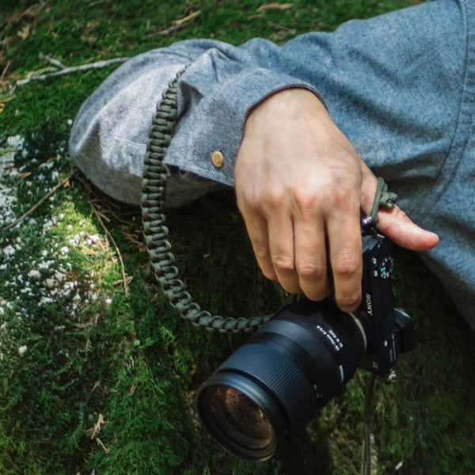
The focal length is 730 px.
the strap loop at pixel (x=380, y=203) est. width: 0.5 inches.
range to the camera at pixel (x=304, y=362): 19.0 inches.
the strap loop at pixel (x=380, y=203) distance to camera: 19.6 inches.
